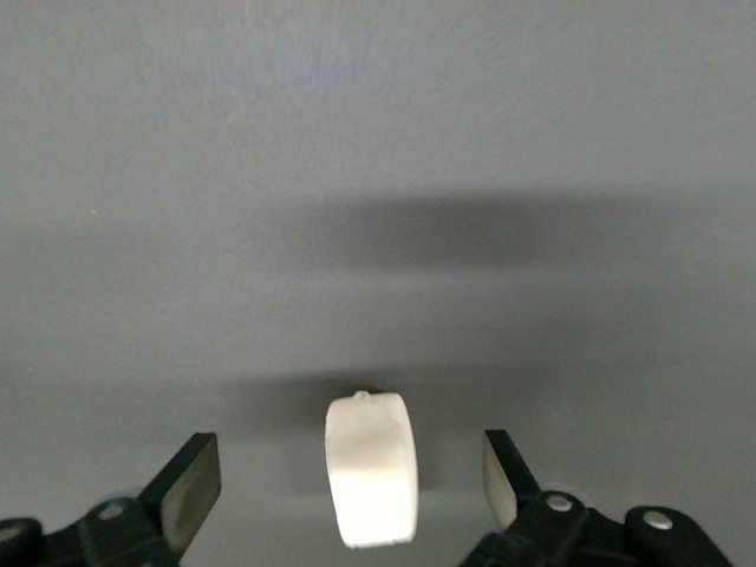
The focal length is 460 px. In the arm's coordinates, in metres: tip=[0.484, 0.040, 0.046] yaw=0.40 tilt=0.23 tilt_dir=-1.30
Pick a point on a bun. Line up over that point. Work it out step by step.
Bun: pixel (372, 470)
Spot straight below the gripper: (357, 423)
Gap right in the image ≈ 0.007 m
Gap up in the image ≈ -0.013 m
Image right, in the arm's axes = (cos(yaw), sin(yaw)) = (cos(0.40), sin(0.40)) = (0.921, 0.389)
Image up, in the arm's axes = (-sin(yaw), cos(yaw)) = (-0.389, 0.921)
Move = gap right × image right + gap up × image up = 0.007 × (0.921, 0.389) + (-0.013) × (-0.389, 0.921) = (0.012, -0.009) m
Target = tip + move = (0.484, 0.040) + (0.012, -0.009) = (0.496, 0.031) m
Distance to move = √(0.012² + (-0.009)²) = 0.015 m
Lined up before the move (within 0.02 m)? 0.015 < 0.02, so yes
